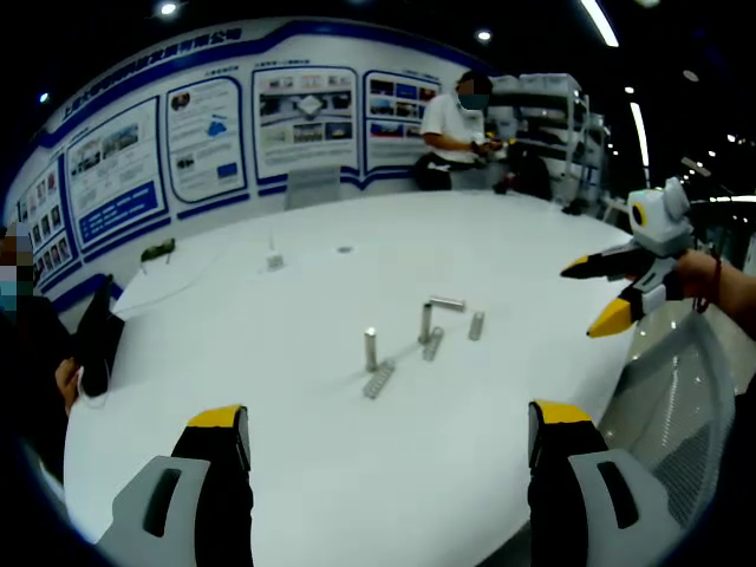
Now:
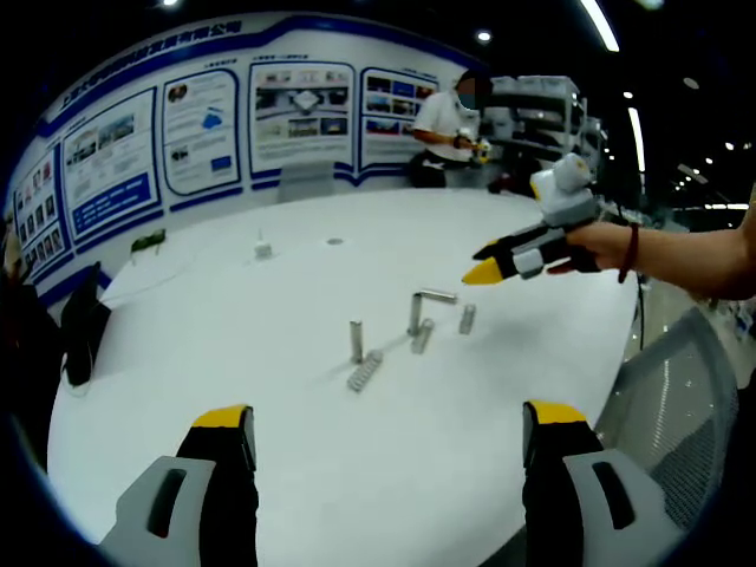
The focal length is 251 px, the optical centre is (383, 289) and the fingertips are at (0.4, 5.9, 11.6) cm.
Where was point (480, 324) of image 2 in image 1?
[488, 329]
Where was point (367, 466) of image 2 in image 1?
[381, 468]
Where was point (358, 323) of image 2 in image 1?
[372, 334]
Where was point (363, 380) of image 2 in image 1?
[378, 387]
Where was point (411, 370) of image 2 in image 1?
[423, 376]
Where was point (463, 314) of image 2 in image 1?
[472, 321]
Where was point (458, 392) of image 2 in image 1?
[468, 397]
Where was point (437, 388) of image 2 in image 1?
[448, 393]
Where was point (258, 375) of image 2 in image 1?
[273, 384]
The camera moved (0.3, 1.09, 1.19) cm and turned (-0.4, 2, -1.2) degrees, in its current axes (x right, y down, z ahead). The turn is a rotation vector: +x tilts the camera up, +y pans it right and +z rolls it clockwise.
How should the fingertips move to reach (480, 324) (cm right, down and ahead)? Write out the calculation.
In image 1: (488, 329)
Lens distortion: small
With the camera's turn undone = (488, 329) rotated by (0.4, -2, 1.2) degrees = (477, 329)
Shift in y = 329 - 324 = 5 px, too small to triangulate
Depth: about 33.4 cm
Right of the camera: about 13.6 cm
Down from the camera: about 4.9 cm
Offset = (right, down, depth) - fingertips = (13.6, 4.9, 33.4) - (0.4, 5.9, 11.6) = (13.2, -1.0, 21.8) cm
If I closed now, would that point be between the fingertips? no
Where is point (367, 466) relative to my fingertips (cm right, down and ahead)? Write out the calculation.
In image 1: (381, 468)
Lens distortion: too large to triangulate
Depth: about 17.1 cm
Right of the camera: about -1.3 cm
Down from the camera: about 14.7 cm
Offset = (right, down, depth) - fingertips = (-1.3, 14.7, 17.1) - (0.4, 5.9, 11.6) = (-1.7, 8.8, 5.5) cm
If I closed now, would that point be between the fingertips? no
